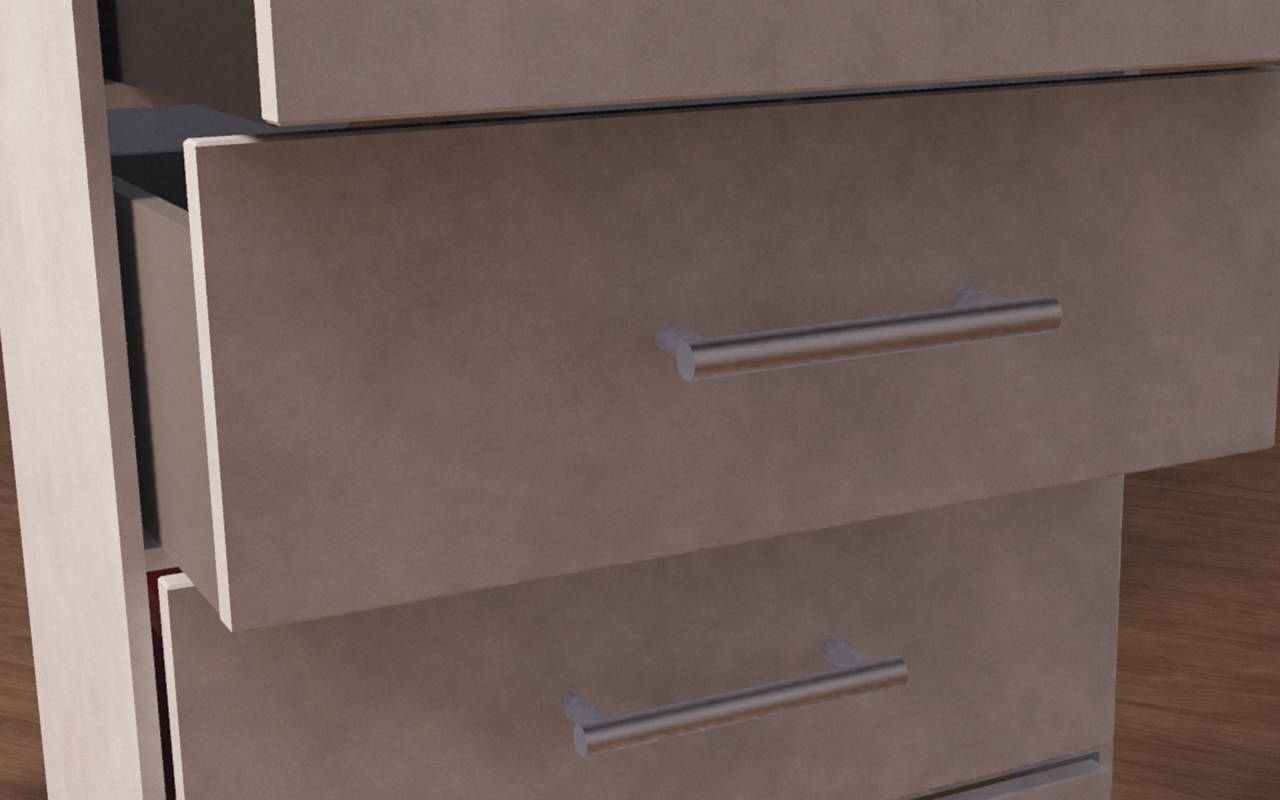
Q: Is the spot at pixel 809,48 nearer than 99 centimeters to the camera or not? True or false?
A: True
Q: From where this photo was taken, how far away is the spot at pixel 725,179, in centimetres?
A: 56.2 centimeters
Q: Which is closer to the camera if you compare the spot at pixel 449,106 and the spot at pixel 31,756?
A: The spot at pixel 449,106
